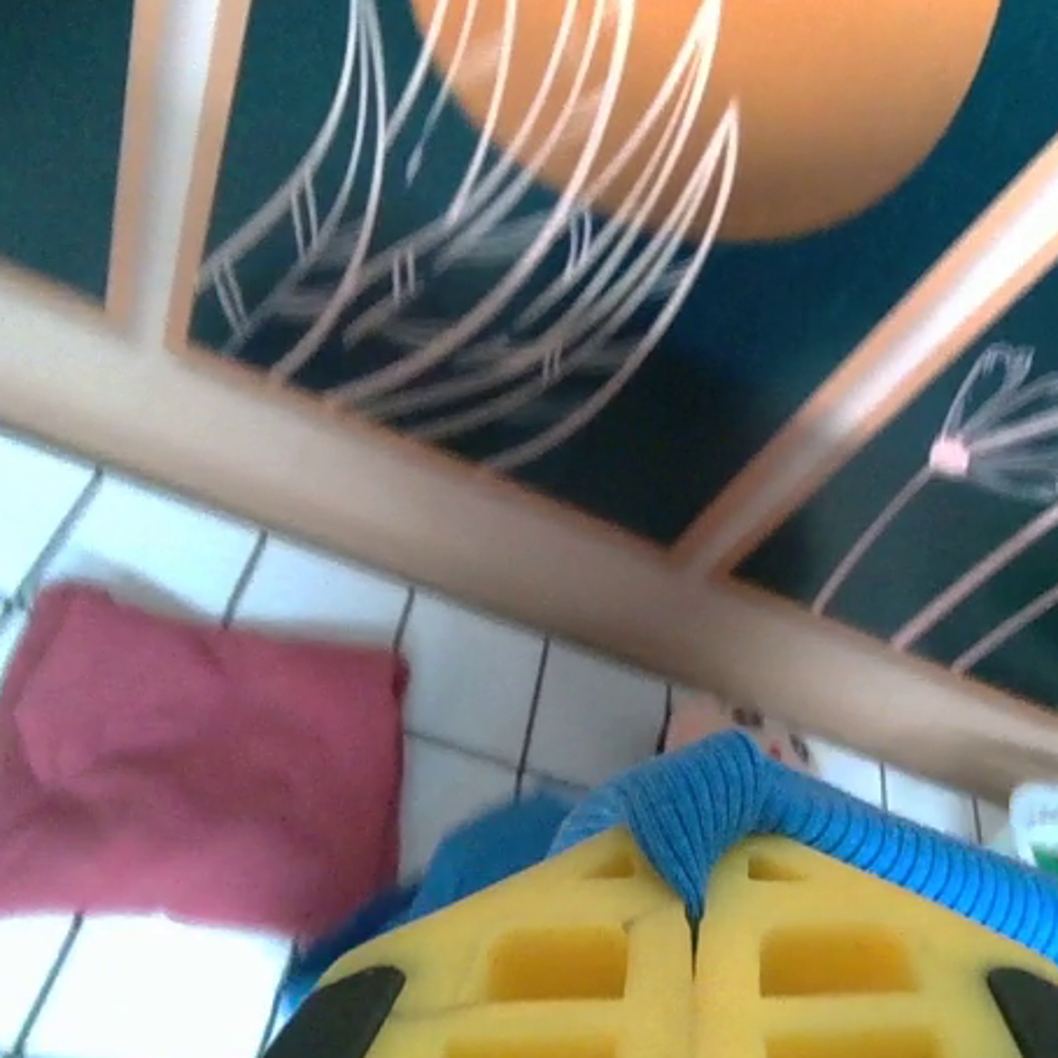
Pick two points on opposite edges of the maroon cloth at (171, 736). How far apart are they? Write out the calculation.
True size ≈ 15.4 cm
Edges: (161, 910), (179, 620)
Size in the image = √((179 - 161)² + (910 - 620)²) = 291 px
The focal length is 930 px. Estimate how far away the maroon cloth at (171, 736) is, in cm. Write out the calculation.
Distance = focal length × true size / size in the image = 930 × 15.4 / 291 = 49.2 cm
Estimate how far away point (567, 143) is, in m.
0.399
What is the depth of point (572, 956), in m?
0.072
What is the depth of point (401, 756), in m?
0.531
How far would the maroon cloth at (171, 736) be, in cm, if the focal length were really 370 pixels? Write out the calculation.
Distance = focal length × true size / size in the image = 370 × 15.4 / 291 = 19.6 cm
